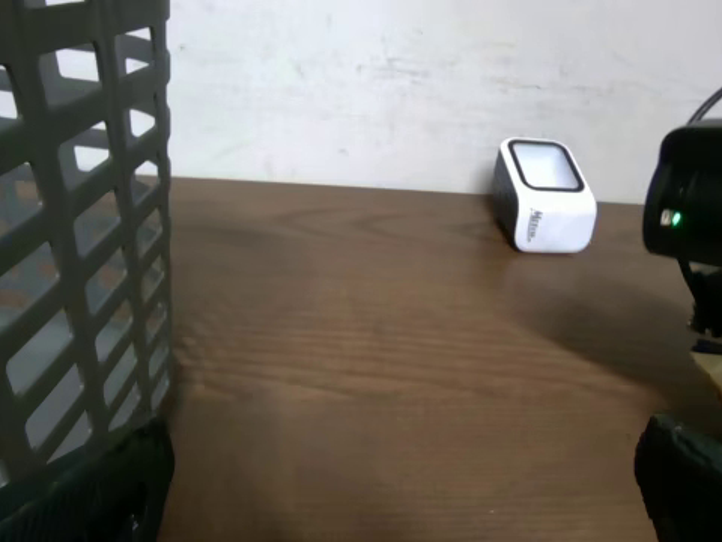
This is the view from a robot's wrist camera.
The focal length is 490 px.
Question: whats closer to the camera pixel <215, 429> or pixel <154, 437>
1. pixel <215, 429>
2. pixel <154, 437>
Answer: 2. pixel <154, 437>

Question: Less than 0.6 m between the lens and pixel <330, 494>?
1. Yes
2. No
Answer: 1. Yes

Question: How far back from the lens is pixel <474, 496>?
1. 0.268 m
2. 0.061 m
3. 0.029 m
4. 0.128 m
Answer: 1. 0.268 m

